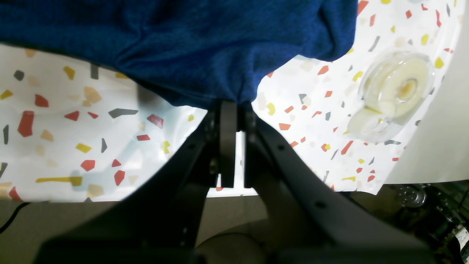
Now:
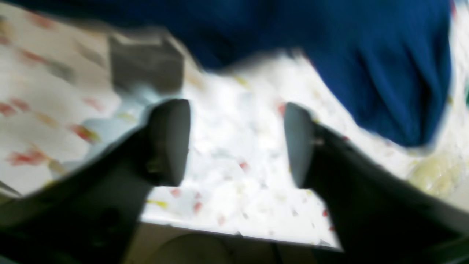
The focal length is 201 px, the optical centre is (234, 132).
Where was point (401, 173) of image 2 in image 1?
[360, 100]
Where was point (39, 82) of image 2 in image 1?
out of view
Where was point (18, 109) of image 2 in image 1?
out of view
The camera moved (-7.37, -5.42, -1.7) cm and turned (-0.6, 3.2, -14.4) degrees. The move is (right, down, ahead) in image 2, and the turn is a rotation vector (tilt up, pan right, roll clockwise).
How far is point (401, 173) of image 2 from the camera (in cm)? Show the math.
Match in image 1: (360, 100)
Lens distortion: small
With the camera's turn undone = (360, 100) rotated by (0.6, -3.2, 14.4) degrees = (349, 129)
Parallax in x = 349 - 401 = -52 px
Pixels from centre = 349 - 234 = 115 px
Depth = (focal length * move right - pixels from centre * move ahead) / parallax = (201 * (-7.37) - 115 * (-1.7)) / (-52) = (-1481.37 - (-195.5)) / (-52) = -1285.87 / (-52) = 24.7 cm
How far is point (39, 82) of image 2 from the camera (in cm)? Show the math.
Match in image 1: out of view, so can't triangulate
Estimated depth ~ 11.4 cm
